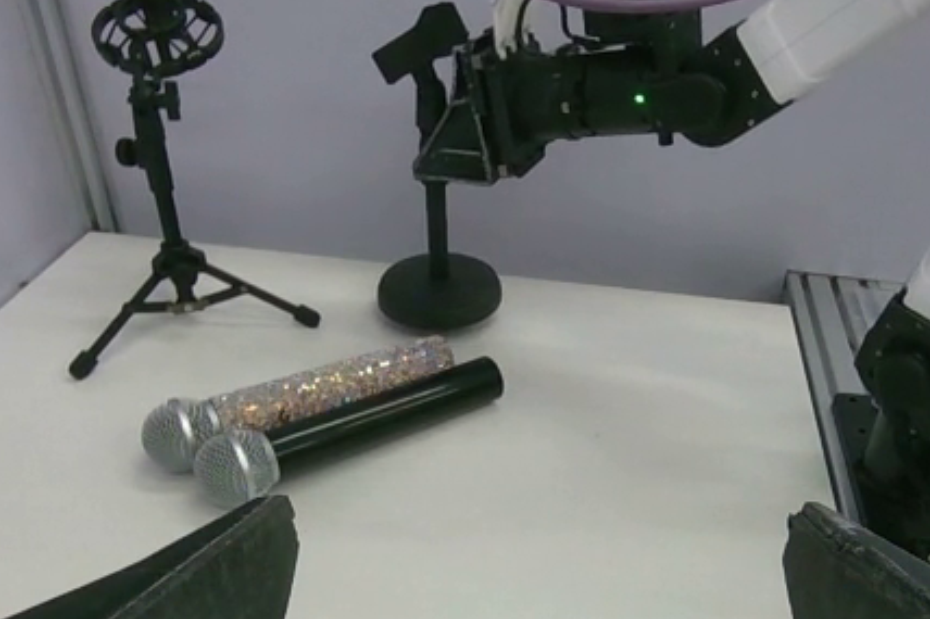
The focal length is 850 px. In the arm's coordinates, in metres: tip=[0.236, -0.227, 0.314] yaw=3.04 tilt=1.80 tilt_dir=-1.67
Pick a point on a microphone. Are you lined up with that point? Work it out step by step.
Microphone: pixel (240, 463)
Going straight down, the gripper lands: below the image
Error right in the image ~ -0.187 m
Error up in the image ~ 0.301 m
Image right, in the arm's axes = (cos(yaw), sin(yaw)) = (cos(3.04), sin(3.04)) = (-0.995, 0.101)
Image up, in the arm's axes = (-sin(yaw), cos(yaw)) = (-0.101, -0.995)
Move = error right * image right + error up * image up = -0.187 * (-0.995, 0.101) + 0.301 * (-0.101, -0.995) = (0.156, -0.318) m
New position = tip + move = (0.236, -0.227) + (0.156, -0.318) = (0.392, -0.545) m
Distance to move = sqrt(0.156**2 + (-0.318)**2) = 0.354 m
Lined up (within 0.02 m)? 0.354 >= 0.02, so no
